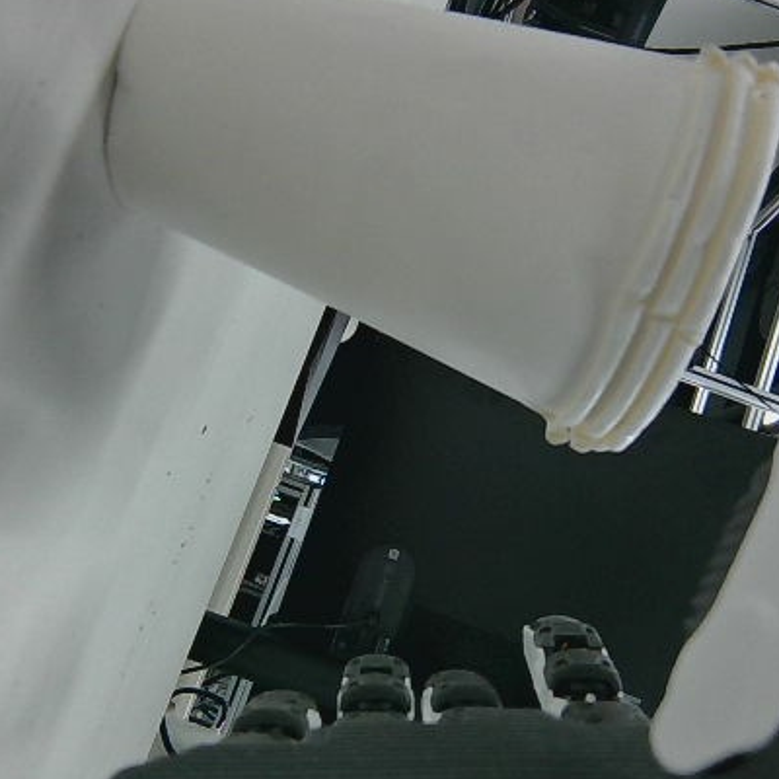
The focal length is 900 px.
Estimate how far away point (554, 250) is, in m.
0.159
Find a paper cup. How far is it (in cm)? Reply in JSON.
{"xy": [423, 205], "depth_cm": 16.2}
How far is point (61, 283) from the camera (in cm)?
18.1
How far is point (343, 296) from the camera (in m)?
0.185
